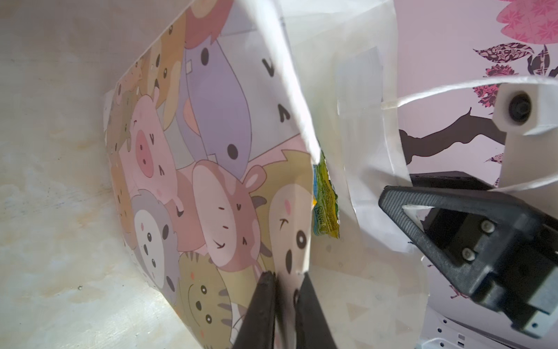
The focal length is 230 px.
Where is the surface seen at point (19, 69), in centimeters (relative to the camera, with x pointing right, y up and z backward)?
(-24.6, 9.4, -21.7)

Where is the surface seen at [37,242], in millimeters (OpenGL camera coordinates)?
(-229, -59, -232)

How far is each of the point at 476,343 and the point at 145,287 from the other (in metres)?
0.504

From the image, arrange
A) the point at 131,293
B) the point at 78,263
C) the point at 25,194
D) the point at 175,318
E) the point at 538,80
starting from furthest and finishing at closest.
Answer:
the point at 175,318
the point at 131,293
the point at 78,263
the point at 25,194
the point at 538,80

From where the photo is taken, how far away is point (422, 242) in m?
0.169

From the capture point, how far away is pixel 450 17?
1.726ft

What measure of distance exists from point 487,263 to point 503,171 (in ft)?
0.219

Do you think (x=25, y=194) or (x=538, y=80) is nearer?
(x=538, y=80)

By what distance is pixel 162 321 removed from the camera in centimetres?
30.8

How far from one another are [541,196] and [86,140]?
0.393m

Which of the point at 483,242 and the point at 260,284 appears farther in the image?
the point at 483,242

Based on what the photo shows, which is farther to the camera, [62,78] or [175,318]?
[175,318]

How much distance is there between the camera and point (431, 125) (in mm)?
620

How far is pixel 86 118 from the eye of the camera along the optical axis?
9.87 inches

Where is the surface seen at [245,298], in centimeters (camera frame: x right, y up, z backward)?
(-1.5, -5.2, -11.2)

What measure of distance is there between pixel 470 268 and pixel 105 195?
33.7 cm

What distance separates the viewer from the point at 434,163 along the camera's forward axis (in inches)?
25.29

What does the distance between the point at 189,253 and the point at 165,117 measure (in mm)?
77

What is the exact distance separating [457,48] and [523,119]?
1.730 feet

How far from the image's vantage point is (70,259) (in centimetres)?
24.8

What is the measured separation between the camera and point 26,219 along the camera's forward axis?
226 millimetres

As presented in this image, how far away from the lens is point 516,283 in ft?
0.491

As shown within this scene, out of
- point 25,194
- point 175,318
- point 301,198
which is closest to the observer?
point 301,198
